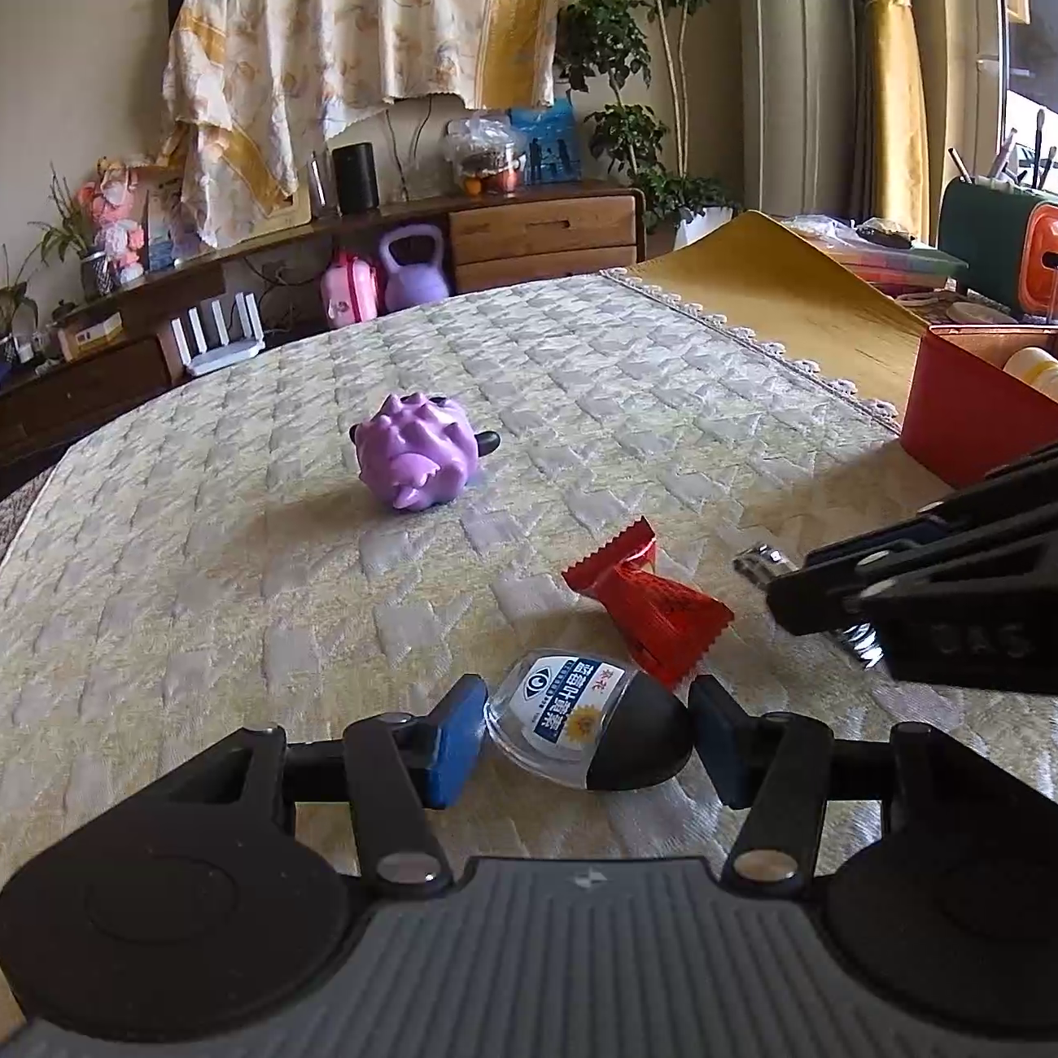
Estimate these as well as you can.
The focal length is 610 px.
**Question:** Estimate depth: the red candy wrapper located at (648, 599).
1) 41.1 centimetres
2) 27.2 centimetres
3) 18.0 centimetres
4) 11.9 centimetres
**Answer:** 3

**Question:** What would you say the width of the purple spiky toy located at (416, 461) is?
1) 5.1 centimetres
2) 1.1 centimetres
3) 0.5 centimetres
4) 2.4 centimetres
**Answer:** 1

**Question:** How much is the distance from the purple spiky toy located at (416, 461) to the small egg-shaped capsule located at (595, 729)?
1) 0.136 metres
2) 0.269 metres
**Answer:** 1

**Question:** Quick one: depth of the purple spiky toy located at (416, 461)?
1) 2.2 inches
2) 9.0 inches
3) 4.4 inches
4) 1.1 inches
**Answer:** 2

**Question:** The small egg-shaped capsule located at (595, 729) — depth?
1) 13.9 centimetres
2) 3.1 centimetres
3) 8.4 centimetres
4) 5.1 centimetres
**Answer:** 1

